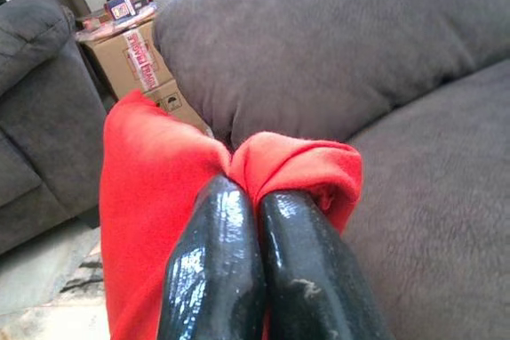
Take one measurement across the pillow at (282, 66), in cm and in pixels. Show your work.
Physical size ≈ 29.2 cm
Edge pixels: (169, 66), (482, 66)
Apparent size = 482 − 169 = 313 px
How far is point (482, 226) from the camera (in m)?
0.20
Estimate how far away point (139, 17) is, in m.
0.96
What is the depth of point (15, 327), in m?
0.84
